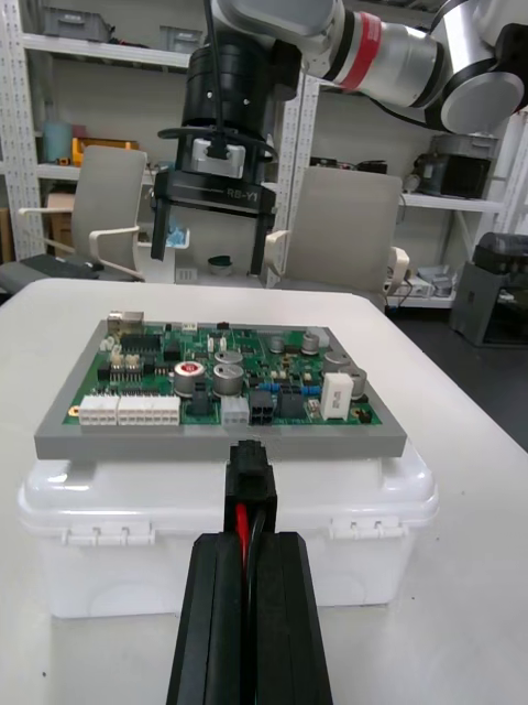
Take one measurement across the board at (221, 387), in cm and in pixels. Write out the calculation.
True span: about 19.6 cm
Edge pixels: (59, 387), (373, 387)
Apparent span = 373 - 59 = 314 px
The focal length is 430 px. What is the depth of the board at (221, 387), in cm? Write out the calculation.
Depth = focal length * true span / apparent span = 430 * 19.6 / 314 = 26.8 cm
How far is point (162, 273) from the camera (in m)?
2.434
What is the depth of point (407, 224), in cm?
329.3
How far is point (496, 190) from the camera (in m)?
2.919
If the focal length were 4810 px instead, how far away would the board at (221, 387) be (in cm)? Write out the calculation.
Depth = focal length * true span / apparent span = 4810 * 19.6 / 314 = 300.2 cm
